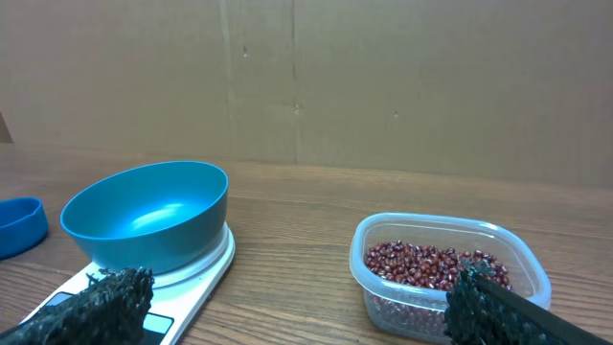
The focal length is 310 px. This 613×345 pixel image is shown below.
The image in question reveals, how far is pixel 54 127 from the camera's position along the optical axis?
0.80 m

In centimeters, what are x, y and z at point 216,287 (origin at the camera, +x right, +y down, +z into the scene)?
(-9.8, 13.0, 34.9)

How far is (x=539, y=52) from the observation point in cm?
48.2

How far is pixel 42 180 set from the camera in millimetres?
620

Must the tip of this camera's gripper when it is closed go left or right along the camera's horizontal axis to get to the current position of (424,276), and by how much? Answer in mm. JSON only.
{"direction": "right", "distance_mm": 114}

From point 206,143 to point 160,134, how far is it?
0.12 metres

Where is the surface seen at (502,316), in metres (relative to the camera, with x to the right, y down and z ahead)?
(0.047, 0.035, 0.074)

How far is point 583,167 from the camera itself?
531 millimetres

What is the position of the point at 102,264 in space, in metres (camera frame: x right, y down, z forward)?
(-0.190, 0.087, 0.290)

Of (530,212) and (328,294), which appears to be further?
(530,212)

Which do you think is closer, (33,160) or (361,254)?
(361,254)

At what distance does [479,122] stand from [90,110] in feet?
2.79

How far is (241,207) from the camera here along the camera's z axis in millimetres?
507

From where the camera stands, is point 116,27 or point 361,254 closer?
point 361,254

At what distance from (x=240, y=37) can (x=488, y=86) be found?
1.477 feet

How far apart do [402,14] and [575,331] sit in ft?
1.79

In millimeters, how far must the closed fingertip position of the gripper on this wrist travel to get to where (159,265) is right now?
251

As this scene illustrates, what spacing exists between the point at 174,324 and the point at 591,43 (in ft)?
2.18

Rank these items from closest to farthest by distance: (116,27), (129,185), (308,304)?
(308,304)
(129,185)
(116,27)

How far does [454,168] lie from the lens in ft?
1.93

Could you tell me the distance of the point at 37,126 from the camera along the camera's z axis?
2.649 ft

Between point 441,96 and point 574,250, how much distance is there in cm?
29.6

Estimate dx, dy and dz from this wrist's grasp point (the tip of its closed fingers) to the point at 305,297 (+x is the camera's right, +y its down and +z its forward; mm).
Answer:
(1, 101, 238)

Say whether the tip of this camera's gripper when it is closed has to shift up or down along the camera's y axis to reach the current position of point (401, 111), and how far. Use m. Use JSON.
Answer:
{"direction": "up", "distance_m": 0.144}

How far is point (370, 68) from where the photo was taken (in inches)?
21.83

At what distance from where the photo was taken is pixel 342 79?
1.883 ft

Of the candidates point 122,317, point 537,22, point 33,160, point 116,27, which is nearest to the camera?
point 122,317
